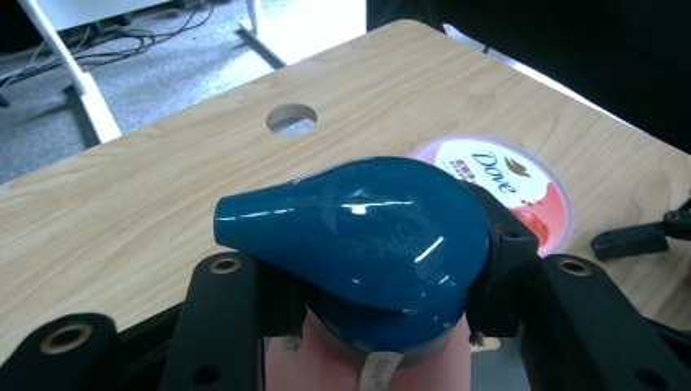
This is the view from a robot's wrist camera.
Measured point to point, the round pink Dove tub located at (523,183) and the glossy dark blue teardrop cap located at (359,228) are 0.17 meters apart.
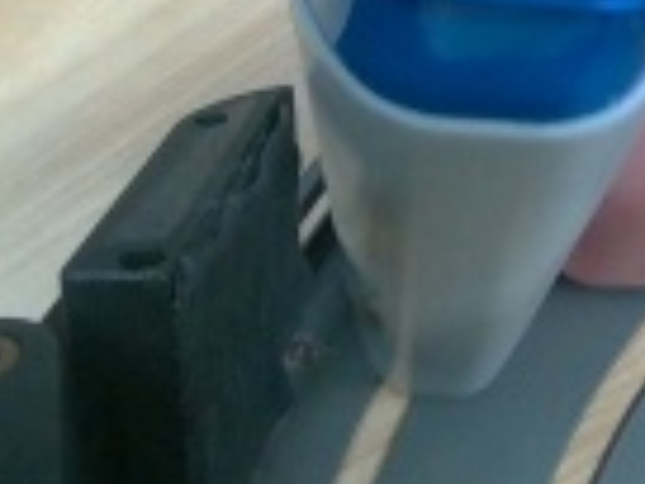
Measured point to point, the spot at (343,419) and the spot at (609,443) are 0.05 meters apart.
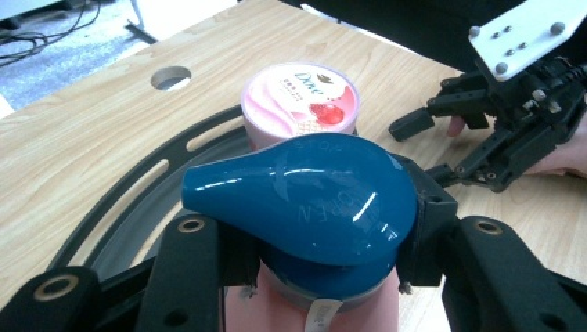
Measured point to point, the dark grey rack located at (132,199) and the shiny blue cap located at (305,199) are 0.24 meters apart.
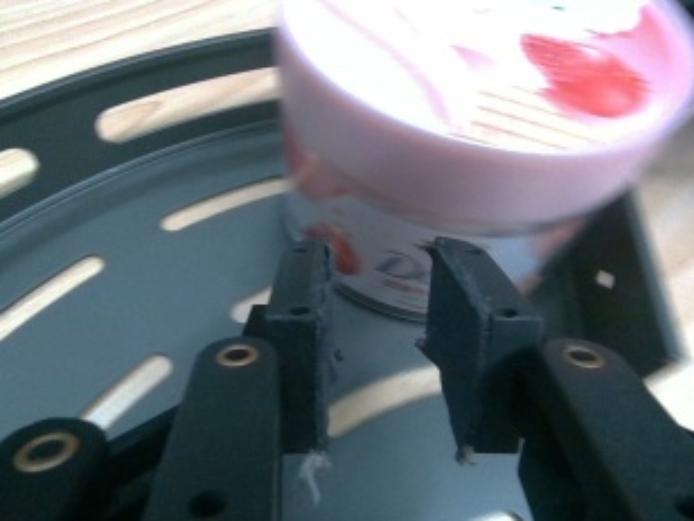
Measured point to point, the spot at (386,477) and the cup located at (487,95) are 0.09 meters apart.
